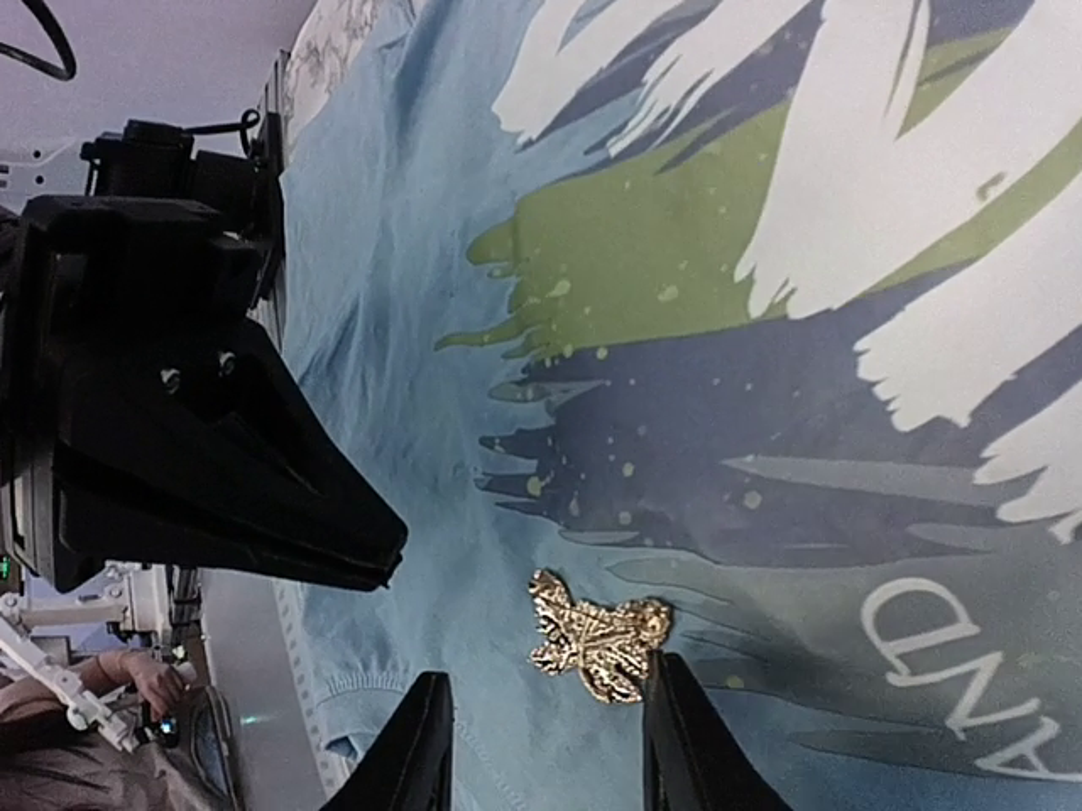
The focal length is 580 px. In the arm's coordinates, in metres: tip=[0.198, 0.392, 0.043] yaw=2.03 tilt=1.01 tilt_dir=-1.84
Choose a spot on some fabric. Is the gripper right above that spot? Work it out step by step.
Fabric: at (685, 299)
Where the gripper would land: (640, 659)
Error right in the image ≈ 0.015 m
Error up in the image ≈ 0.073 m
Image right, in the arm's axes = (cos(yaw), sin(yaw)) = (cos(2.03), sin(2.03)) = (-0.443, 0.896)
Image up, in the arm's axes = (-sin(yaw), cos(yaw)) = (-0.896, -0.443)
Move = error right × image right + error up × image up = 0.015 × (-0.443, 0.896) + 0.073 × (-0.896, -0.443) = (-0.072, -0.019) m
Goal = tip + move = (0.198, 0.392) + (-0.072, -0.019) = (0.126, 0.373) m
Distance to move = √((-0.072)² + (-0.019)²) = 0.074 m
Lined up (within 0.02 m)? 0.074 ≥ 0.02, so no
